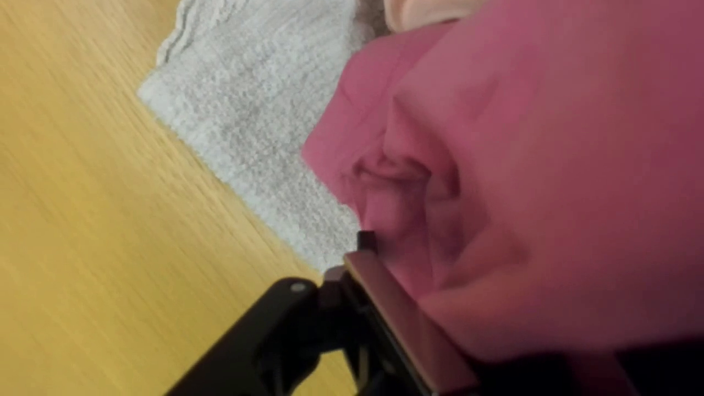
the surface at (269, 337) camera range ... 3.9 in
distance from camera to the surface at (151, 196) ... 8.8 in
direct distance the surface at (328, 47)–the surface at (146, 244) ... 6.1 in
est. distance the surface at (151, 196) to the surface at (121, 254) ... 1.8 in
